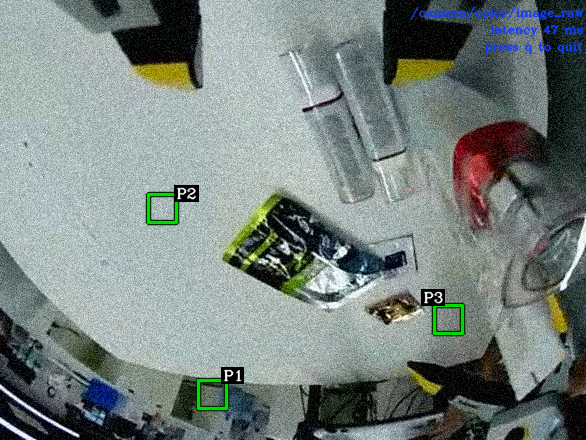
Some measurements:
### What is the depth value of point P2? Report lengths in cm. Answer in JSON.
{"result_cm": 27.1}

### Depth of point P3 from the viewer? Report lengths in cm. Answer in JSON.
{"result_cm": 34.6}

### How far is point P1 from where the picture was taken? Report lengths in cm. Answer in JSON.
{"result_cm": 294.2}

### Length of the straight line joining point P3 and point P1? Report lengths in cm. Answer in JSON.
{"result_cm": 358.9}

